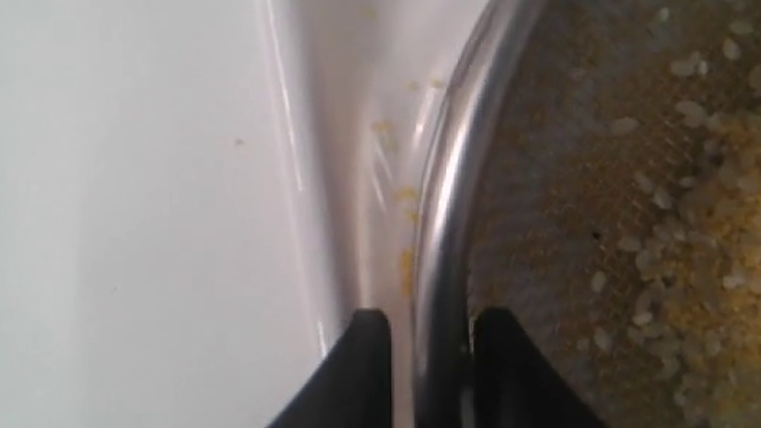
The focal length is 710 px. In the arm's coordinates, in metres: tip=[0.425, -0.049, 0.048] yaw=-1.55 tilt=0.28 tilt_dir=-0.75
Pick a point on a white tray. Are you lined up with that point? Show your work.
White tray: at (335, 31)
Where the gripper would land: (431, 361)
Error right in the image ≈ -0.014 m
Error up in the image ≈ 0.054 m
Image right, in the arm's axes = (cos(yaw), sin(yaw)) = (cos(-1.55), sin(-1.55)) = (0.021, -1.000)
Image up, in the arm's axes = (-sin(yaw), cos(yaw)) = (1.000, 0.021)
Move = error right · image right + error up · image up = -0.014 · (0.021, -1.000) + 0.054 · (1.000, 0.021) = (0.054, 0.015) m
Target = tip + move = (0.425, -0.049) + (0.054, 0.015) = (0.479, -0.034) m
Distance to move = √(0.054² + 0.015²) = 0.056 m
Lined up (within 0.02 m)? 0.056 ≥ 0.02, so no
